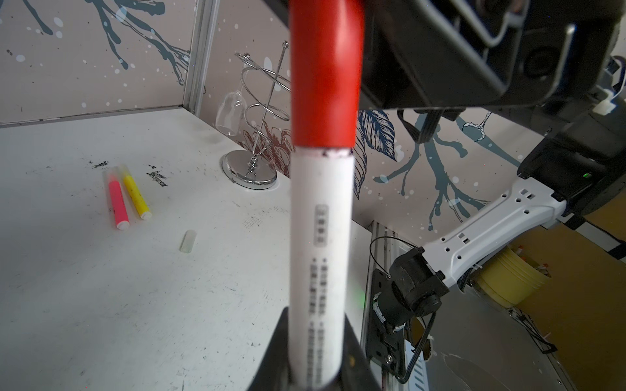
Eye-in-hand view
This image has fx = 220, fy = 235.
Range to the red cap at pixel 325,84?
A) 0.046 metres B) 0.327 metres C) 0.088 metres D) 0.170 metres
A) 0.046 metres
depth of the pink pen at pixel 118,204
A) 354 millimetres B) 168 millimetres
A) 354 millimetres
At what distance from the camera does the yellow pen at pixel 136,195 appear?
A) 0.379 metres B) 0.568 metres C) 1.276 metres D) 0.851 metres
A) 0.379 metres
